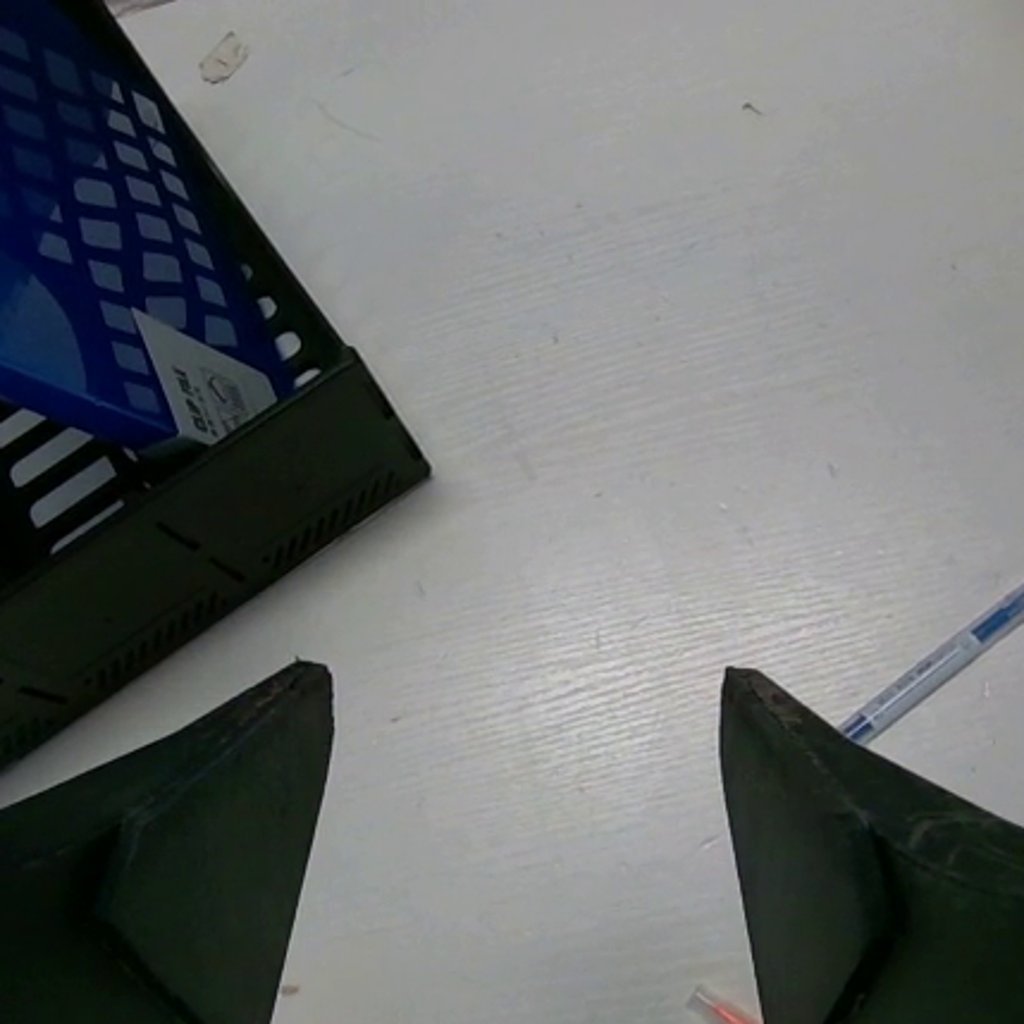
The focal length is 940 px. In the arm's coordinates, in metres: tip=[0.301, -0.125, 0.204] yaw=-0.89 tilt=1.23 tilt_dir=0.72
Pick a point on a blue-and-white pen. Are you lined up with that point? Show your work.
Blue-and-white pen: at (936, 669)
Going straight down, the gripper lands at: (605, 812)
Gap right in the picture ~ 0.119 m
Gap up in the picture ~ 0.047 m
Picture right, in the arm's axes = (cos(yaw), sin(yaw)) = (cos(-0.89), sin(-0.89)) = (0.629, -0.777)
Picture up, in the arm's axes = (-sin(yaw), cos(yaw)) = (0.777, 0.629)
Move = gap right * picture right + gap up * picture up = 0.119 * (0.629, -0.777) + 0.047 * (0.777, 0.629) = (0.111, -0.063) m
Target = tip + move = (0.301, -0.125) + (0.111, -0.063) = (0.412, -0.188) m
Length of the move = sqrt(0.111**2 + (-0.063)**2) = 0.128 m
Lined up (within 0.02 m)? 0.128 >= 0.02, so no
